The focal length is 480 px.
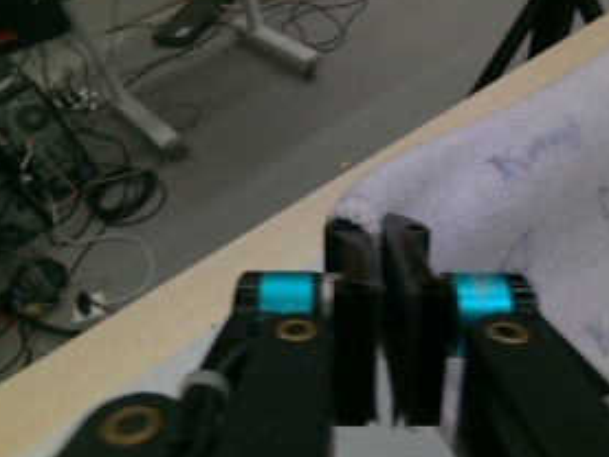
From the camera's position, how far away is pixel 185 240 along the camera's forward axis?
51.43 inches

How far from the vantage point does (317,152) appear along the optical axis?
144.1cm

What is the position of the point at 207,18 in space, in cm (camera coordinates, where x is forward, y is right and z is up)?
(211.8, -42.2, 92.1)

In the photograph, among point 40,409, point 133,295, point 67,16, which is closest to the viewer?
point 40,409

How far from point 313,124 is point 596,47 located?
1090 mm

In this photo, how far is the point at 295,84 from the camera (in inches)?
66.62

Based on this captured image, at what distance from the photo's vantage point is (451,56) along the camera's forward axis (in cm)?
164.3

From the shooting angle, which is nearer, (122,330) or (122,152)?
(122,330)

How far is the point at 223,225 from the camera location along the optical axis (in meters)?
1.317

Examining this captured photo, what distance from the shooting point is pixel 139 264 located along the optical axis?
4.208ft

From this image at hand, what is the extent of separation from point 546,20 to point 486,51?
2.892 feet

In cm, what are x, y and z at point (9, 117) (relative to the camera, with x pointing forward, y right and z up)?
(134.3, -80.8, 30.5)

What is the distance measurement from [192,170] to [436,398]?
4.830 ft

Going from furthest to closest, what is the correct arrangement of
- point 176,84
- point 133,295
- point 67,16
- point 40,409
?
point 176,84
point 67,16
point 133,295
point 40,409

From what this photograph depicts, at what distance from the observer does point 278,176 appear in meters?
1.402

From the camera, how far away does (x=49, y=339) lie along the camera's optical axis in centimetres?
117.8

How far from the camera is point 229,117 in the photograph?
1.641 meters

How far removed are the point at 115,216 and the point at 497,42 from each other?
1397mm

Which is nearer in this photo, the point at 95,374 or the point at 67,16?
the point at 95,374

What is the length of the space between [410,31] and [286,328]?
1918 millimetres

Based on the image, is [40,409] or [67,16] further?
[67,16]

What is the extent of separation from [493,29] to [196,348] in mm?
1772

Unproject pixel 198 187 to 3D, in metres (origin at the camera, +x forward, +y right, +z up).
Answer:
(1.436, -0.312, 0.120)
